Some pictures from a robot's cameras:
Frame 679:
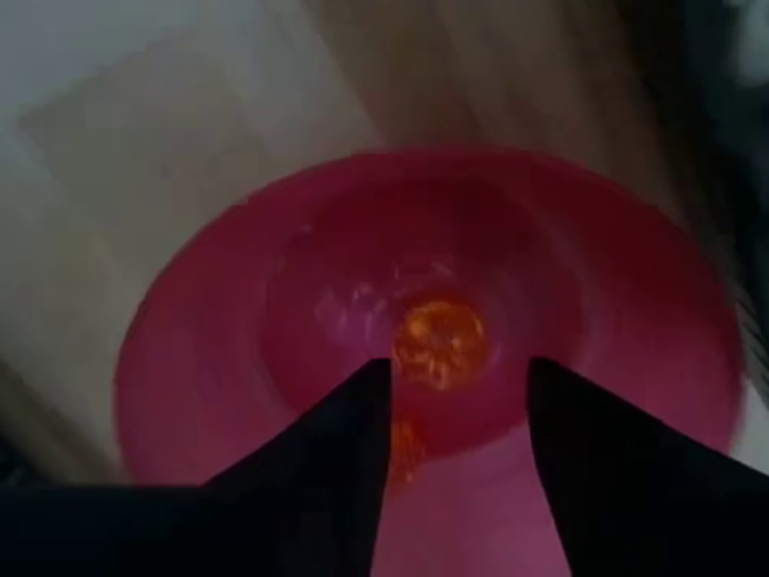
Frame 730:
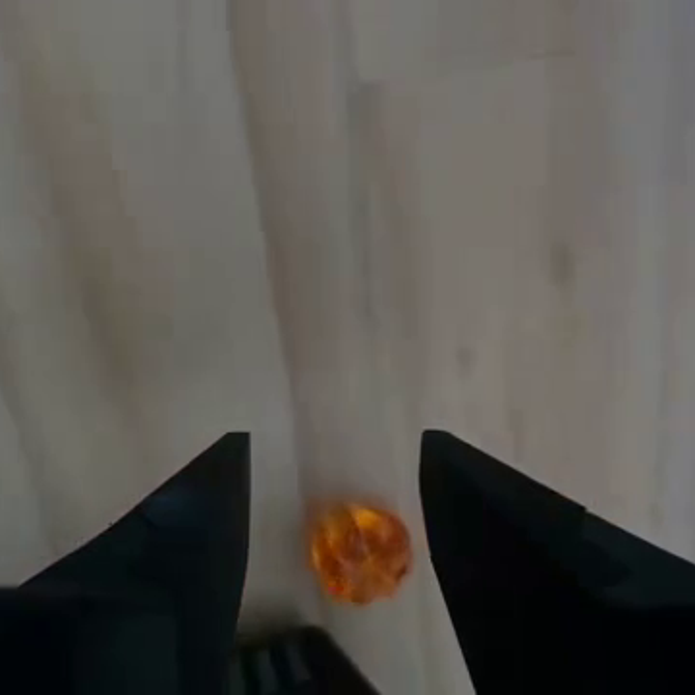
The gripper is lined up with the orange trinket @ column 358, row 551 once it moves one centimetre to the right and four centimetres down.
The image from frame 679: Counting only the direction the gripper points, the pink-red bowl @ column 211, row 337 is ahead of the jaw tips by three centimetres.
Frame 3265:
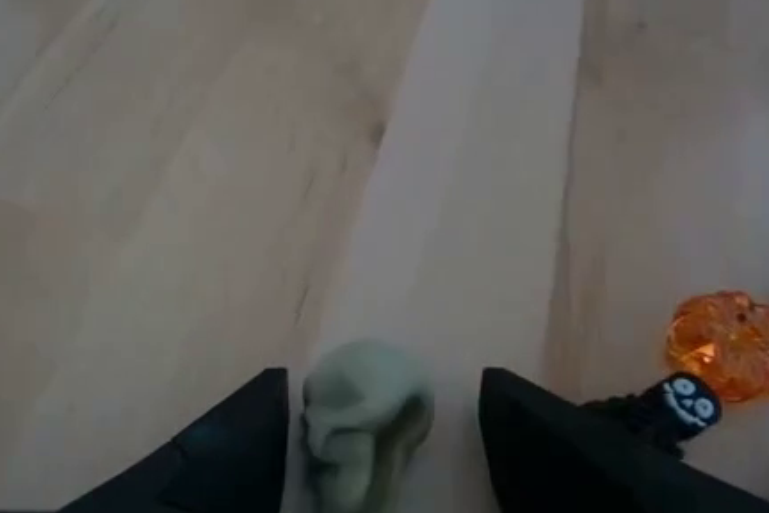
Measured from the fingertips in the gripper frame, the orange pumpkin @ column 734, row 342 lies seven centimetres to the right, one centimetre up and zero centimetres forward.
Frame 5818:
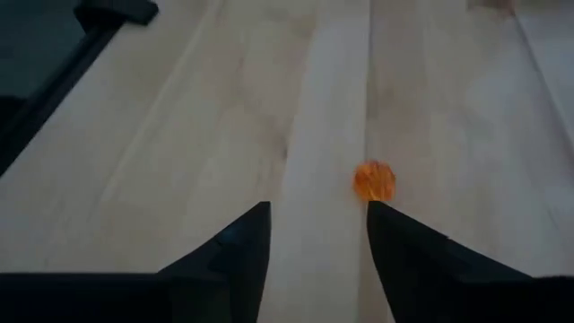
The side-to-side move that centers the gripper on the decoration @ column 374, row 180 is four centimetres to the right.
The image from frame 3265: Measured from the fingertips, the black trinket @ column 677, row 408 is five centimetres away.
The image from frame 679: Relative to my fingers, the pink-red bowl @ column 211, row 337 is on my left.
